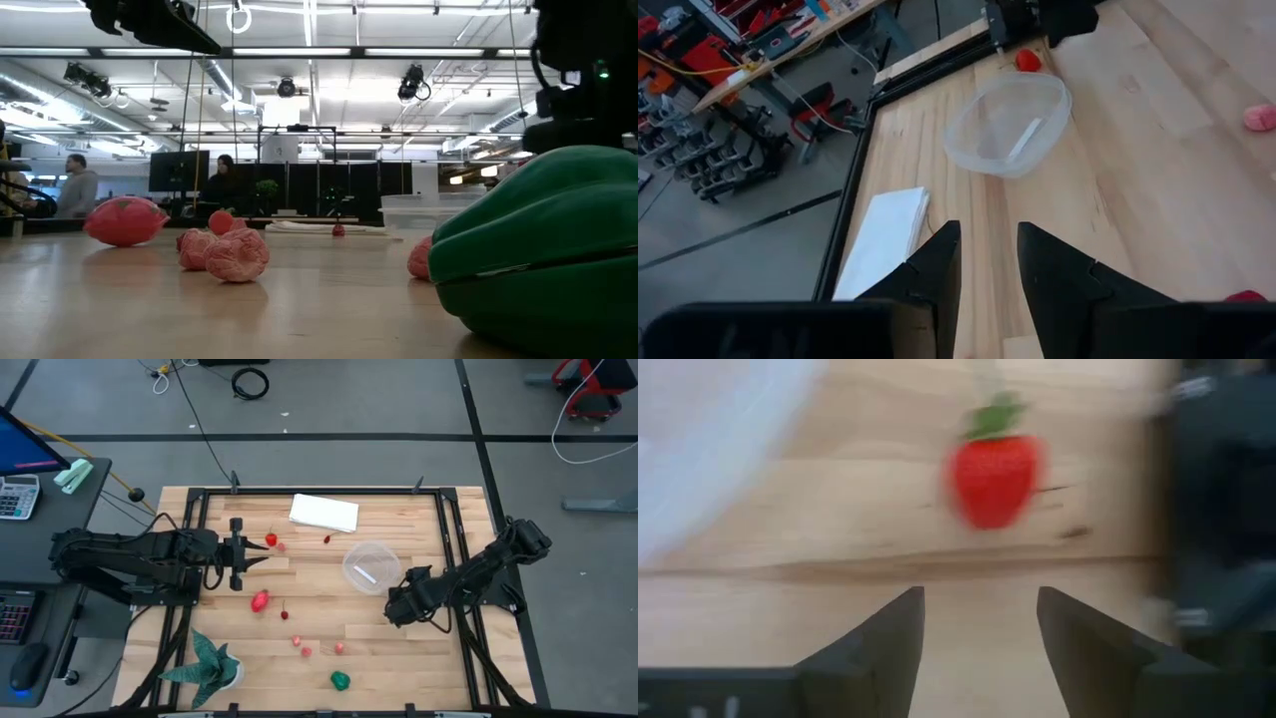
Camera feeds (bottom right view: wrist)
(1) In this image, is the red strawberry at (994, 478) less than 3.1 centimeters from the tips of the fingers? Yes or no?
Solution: No
